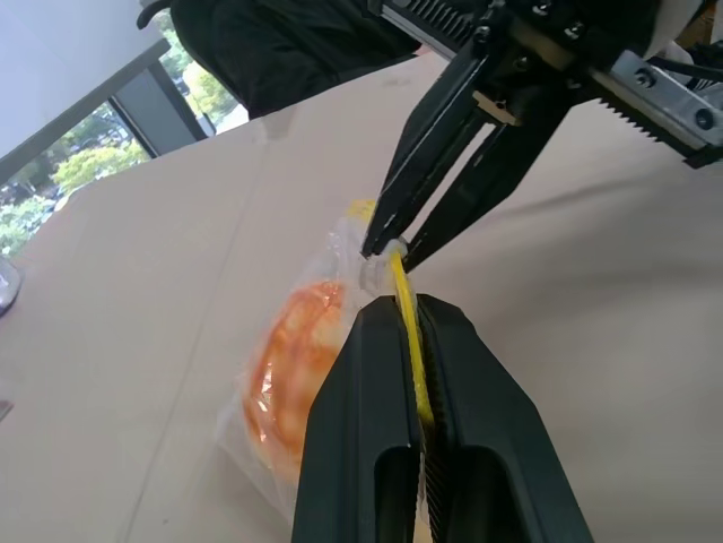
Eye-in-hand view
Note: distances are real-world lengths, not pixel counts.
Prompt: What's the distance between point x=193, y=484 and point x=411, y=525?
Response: 19.8 centimeters.

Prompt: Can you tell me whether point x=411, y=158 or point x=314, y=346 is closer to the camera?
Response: Point x=411, y=158.

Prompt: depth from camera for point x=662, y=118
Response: 12.2 centimeters.

